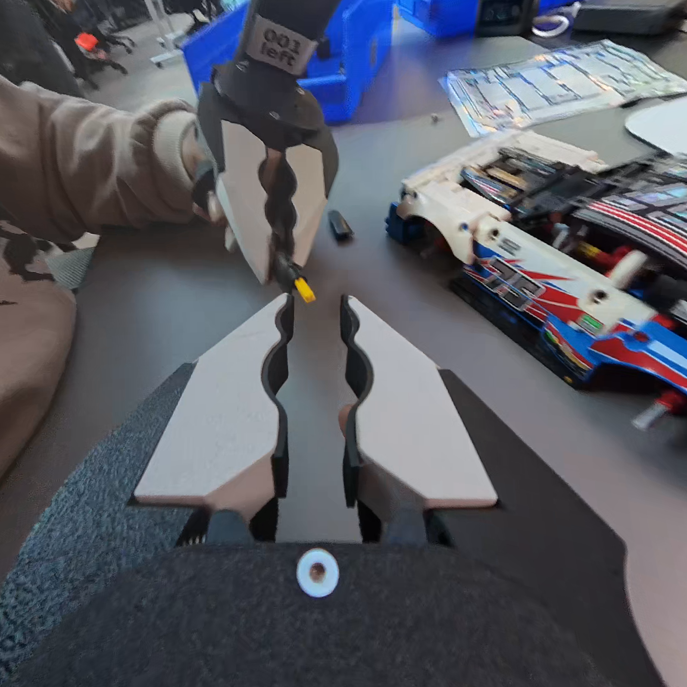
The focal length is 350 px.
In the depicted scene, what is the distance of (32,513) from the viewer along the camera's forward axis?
0.195 m

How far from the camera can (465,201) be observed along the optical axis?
0.222m

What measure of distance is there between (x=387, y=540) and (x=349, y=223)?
284 millimetres

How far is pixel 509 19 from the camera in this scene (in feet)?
1.553

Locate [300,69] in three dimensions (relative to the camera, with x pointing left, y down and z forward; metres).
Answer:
(0.030, -0.186, 0.225)

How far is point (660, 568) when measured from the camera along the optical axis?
150mm

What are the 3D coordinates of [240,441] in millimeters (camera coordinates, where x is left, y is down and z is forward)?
(22, 21, 73)

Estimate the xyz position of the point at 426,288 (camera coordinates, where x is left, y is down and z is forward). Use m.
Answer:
(-0.057, -0.040, 0.249)

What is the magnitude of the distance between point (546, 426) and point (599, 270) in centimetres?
9.8

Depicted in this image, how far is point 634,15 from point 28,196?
0.683m

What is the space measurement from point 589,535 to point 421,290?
0.199 meters

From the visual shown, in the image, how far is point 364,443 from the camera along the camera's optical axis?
75mm

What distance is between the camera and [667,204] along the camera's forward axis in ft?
0.534

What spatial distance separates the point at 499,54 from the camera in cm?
46.2

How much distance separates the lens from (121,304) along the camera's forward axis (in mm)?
291

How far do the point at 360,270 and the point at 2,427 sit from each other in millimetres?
262

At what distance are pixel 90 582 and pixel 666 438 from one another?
224 millimetres

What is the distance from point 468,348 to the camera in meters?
0.217
